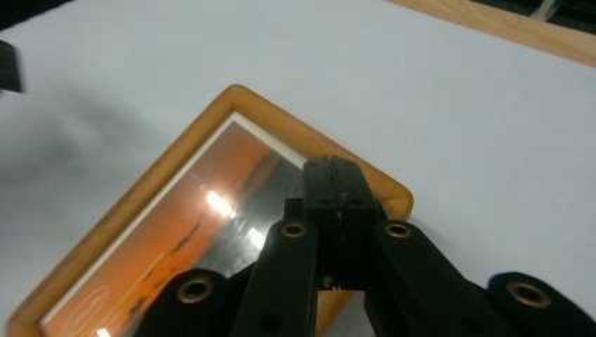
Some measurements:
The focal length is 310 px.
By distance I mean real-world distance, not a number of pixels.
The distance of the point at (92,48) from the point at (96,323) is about thirty centimetres.
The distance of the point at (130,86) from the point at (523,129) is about thirty-two centimetres.
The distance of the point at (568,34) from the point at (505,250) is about twenty-eight centimetres.
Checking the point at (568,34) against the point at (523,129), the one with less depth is the point at (523,129).
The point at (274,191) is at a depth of fourteen centimetres.
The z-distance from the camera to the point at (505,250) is seventeen centimetres.
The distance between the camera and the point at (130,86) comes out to twenty-eight centimetres.
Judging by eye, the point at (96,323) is fourteen centimetres from the camera.
